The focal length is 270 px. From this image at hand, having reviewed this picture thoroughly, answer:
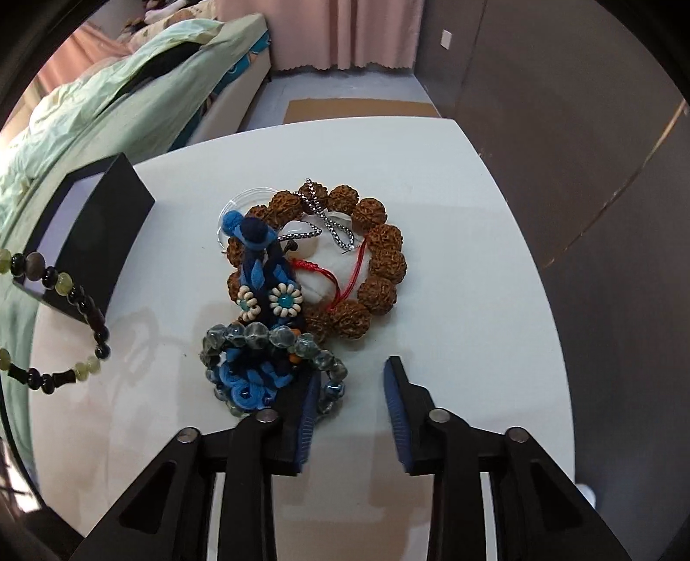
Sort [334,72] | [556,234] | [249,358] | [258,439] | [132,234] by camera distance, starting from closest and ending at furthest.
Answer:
[258,439] → [249,358] → [132,234] → [556,234] → [334,72]

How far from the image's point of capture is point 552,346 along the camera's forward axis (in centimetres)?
11.7

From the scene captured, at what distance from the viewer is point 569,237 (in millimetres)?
397

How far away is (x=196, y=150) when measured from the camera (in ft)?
0.664

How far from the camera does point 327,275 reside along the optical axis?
0.133 metres

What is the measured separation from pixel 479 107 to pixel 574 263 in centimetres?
59.8

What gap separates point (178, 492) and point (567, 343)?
612 mm

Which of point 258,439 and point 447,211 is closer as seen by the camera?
point 258,439

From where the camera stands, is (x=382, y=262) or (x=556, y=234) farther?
(x=556, y=234)

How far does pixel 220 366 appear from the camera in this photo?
3.81 inches

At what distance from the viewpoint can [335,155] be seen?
18.7 centimetres

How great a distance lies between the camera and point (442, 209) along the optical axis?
0.161 m

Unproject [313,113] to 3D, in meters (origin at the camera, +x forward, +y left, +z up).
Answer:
(0.963, 0.133, 0.700)

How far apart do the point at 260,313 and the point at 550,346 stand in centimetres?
15.4

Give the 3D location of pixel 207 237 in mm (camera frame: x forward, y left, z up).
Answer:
(157, 89, 29)

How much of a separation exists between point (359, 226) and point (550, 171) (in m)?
0.565

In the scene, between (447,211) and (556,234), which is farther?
(556,234)

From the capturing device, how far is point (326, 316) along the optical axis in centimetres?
11.7

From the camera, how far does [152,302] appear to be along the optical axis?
0.137 m

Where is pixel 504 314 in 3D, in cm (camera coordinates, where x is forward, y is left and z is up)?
(12.9, -8.8, -1.8)

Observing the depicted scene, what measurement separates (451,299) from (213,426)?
0.140 m

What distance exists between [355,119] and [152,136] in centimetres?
39.3

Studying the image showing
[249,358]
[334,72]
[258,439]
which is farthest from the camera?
[334,72]
